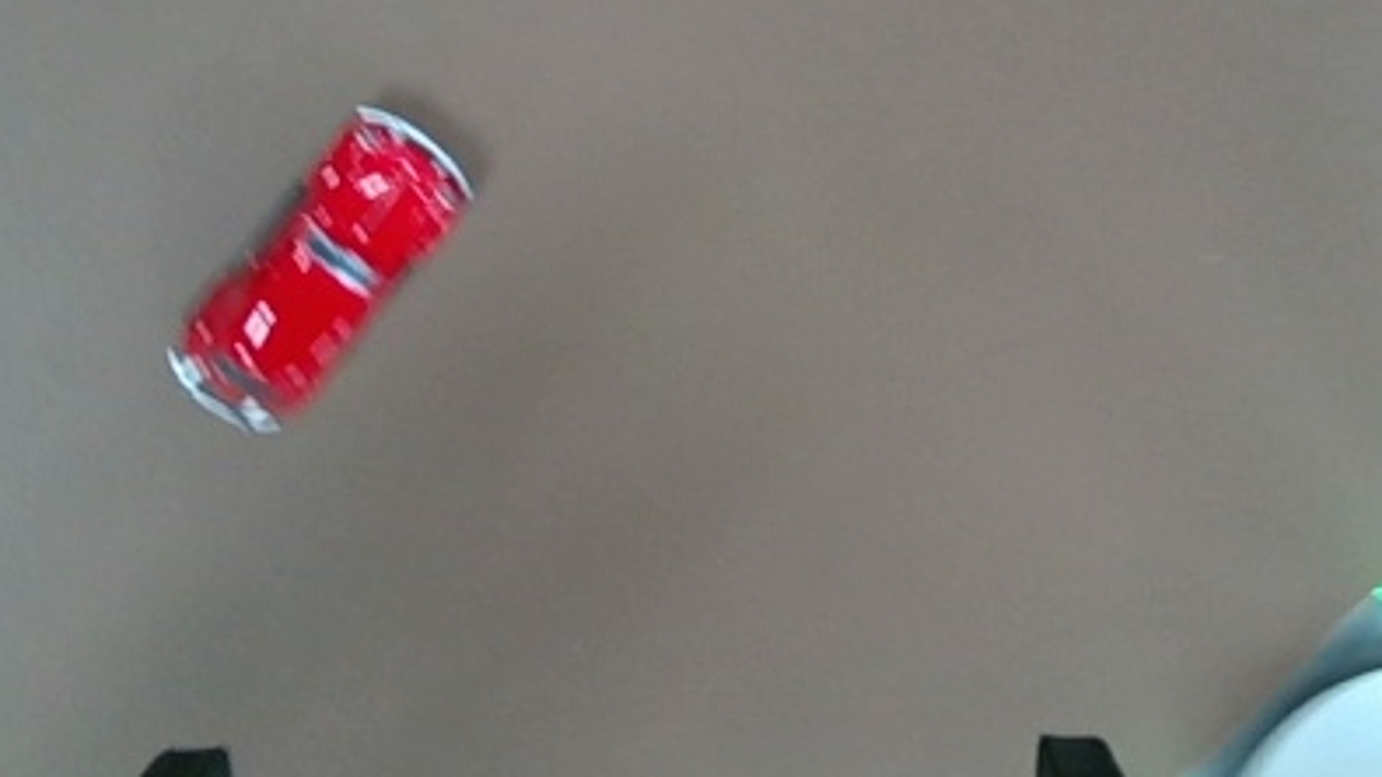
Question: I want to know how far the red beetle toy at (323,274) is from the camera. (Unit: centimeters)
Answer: 42.3 cm or so.

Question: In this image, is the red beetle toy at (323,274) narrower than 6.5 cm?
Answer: yes

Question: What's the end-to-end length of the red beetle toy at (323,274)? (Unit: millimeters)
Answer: It measures roughly 117 mm.

